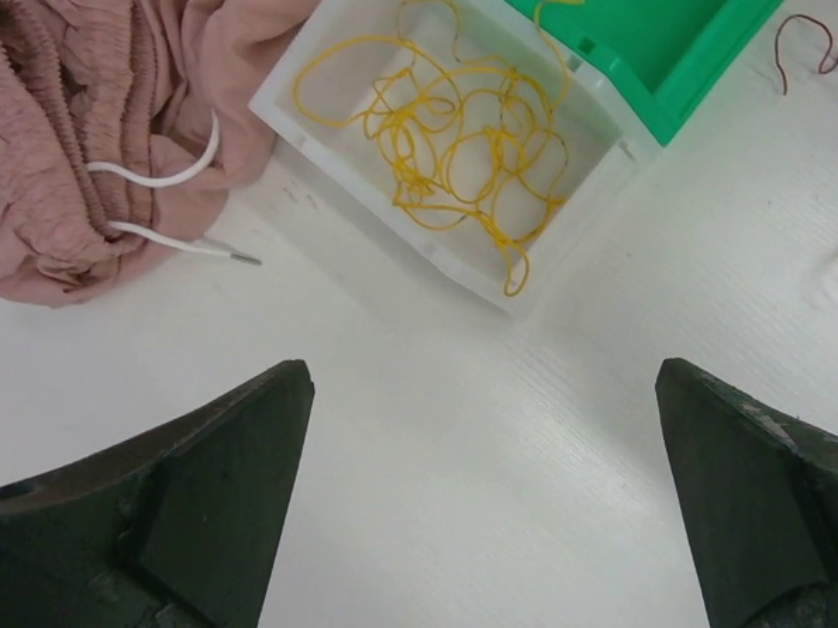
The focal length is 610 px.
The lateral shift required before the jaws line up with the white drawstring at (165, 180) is seven inches to the left.
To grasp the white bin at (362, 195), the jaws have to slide left.
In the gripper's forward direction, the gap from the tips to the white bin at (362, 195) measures six inches.
